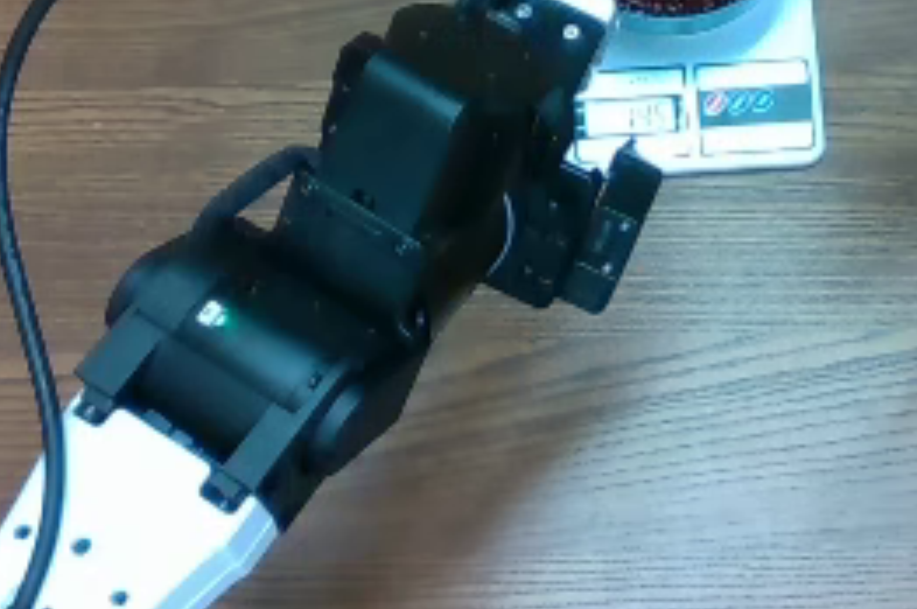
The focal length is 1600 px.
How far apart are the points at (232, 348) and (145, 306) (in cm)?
3.0
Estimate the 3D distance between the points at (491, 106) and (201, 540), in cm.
15.6
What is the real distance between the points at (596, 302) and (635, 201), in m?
0.047
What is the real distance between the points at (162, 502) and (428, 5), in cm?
18.2
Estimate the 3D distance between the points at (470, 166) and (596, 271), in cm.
15.2
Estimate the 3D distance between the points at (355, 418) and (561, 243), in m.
0.167
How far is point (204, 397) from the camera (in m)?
0.463
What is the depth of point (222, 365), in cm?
46.8
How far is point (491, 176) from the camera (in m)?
0.526
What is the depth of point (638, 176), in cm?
64.7
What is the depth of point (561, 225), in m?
0.632
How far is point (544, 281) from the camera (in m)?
0.642
